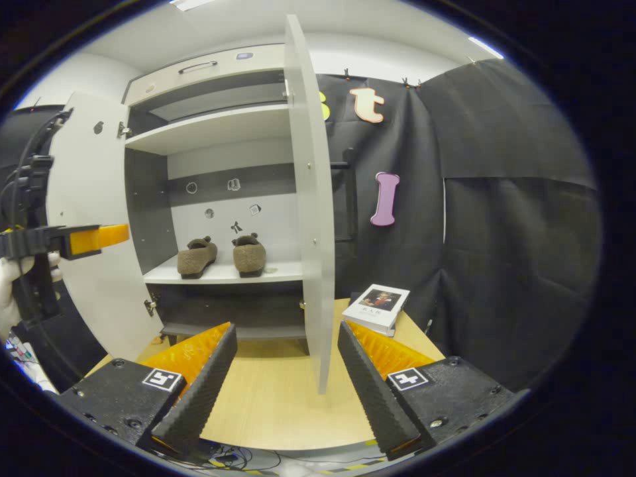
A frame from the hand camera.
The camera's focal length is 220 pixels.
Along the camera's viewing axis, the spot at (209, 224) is 70.4 centimetres out.
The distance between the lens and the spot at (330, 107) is 90.8 centimetres.
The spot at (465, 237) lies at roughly 88.7 centimetres from the camera.
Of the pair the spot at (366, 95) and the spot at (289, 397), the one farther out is the spot at (366, 95).
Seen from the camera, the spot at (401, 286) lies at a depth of 112.3 centimetres.
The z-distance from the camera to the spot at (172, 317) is 53.4 centimetres.
